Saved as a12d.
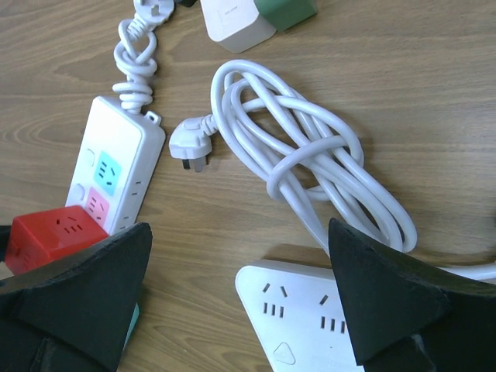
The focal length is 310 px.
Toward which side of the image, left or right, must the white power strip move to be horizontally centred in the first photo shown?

right

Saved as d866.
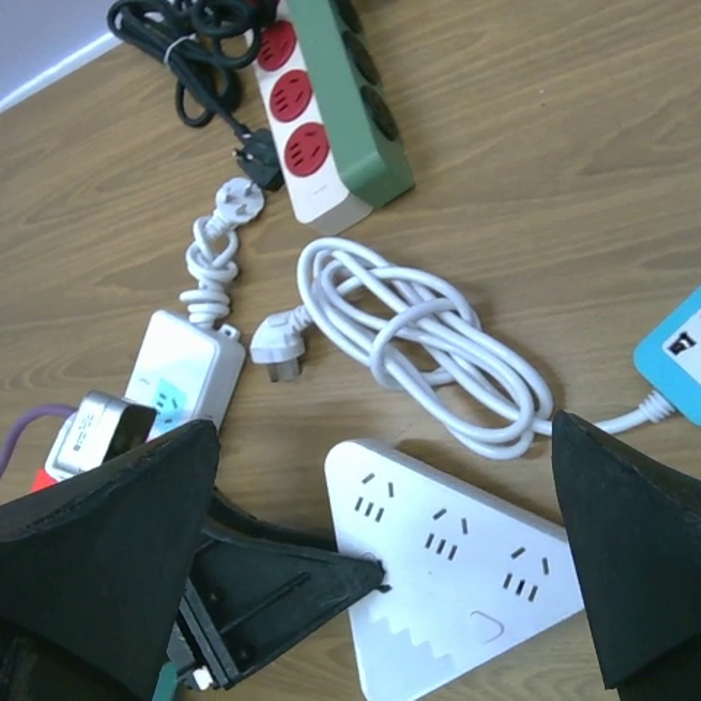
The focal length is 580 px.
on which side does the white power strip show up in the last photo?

right

